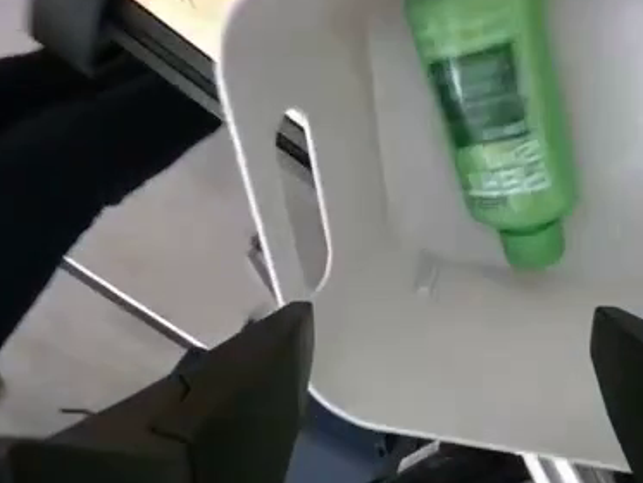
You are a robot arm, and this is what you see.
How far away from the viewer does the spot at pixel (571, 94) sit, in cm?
It's roughly 17.3 cm from the lens.

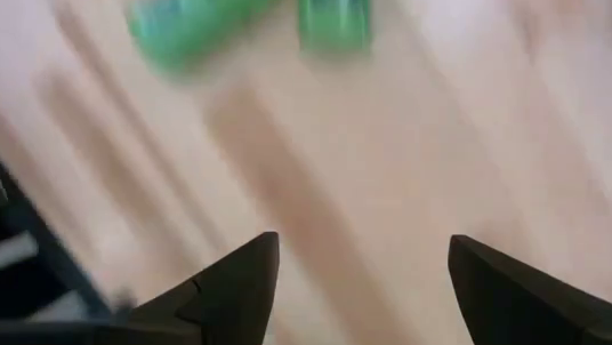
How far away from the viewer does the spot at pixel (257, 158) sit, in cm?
It's roughly 23.2 cm from the lens.

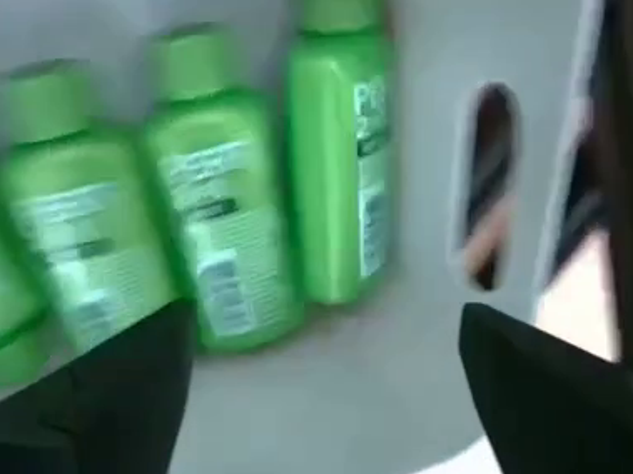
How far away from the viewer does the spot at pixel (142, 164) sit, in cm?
It's roughly 14.6 cm from the lens.

